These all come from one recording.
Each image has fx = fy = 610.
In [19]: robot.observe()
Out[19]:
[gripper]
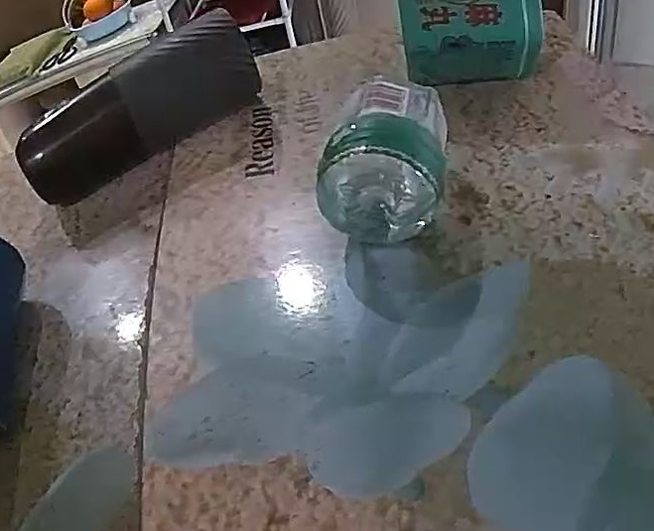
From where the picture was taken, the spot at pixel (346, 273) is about 0.319 m away.
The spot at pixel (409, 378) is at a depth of 0.267 m.
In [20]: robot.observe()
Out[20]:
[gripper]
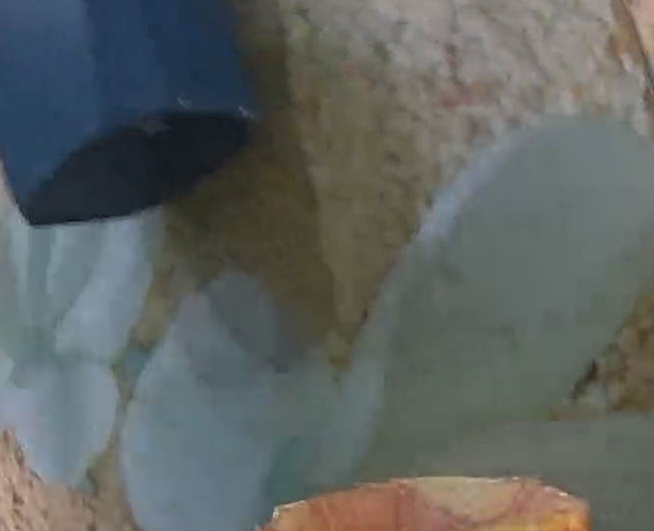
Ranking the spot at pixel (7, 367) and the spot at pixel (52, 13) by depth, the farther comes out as the spot at pixel (7, 367).
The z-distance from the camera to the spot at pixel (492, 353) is 0.123 m.
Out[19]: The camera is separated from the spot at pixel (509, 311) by 0.281 m.
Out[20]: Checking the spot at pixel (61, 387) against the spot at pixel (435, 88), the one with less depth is the spot at pixel (435, 88).
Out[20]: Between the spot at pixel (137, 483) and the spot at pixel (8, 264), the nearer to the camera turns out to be the spot at pixel (137, 483).
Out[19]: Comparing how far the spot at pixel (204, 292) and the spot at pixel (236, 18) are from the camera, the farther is the spot at pixel (236, 18).
